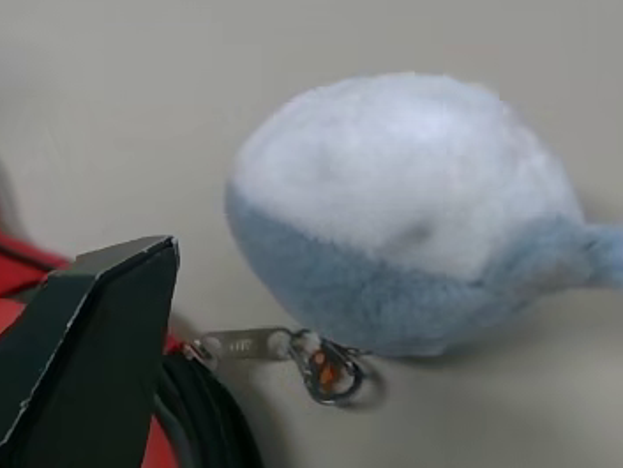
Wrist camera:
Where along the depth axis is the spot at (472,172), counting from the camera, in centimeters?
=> It's about 13.0 centimeters away.
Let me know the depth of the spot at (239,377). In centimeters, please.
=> The depth is 17.7 centimeters.
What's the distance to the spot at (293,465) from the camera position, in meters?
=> About 0.161 meters from the camera.
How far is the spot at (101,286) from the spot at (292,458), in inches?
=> They're about 3.8 inches apart.
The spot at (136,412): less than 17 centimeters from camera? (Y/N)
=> Y.
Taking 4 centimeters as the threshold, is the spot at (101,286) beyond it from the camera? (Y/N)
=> Y.
